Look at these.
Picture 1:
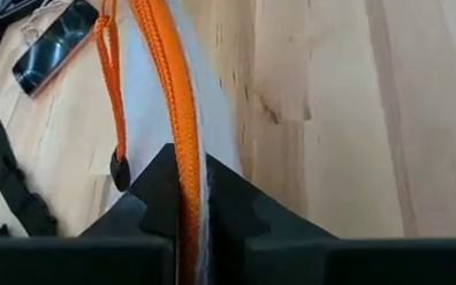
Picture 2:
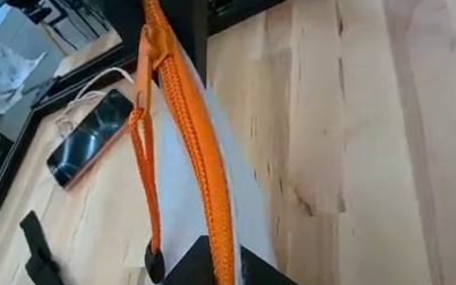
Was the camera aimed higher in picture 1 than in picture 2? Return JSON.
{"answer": "no"}
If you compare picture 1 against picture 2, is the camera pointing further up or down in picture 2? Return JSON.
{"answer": "up"}
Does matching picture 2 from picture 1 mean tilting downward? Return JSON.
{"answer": "no"}
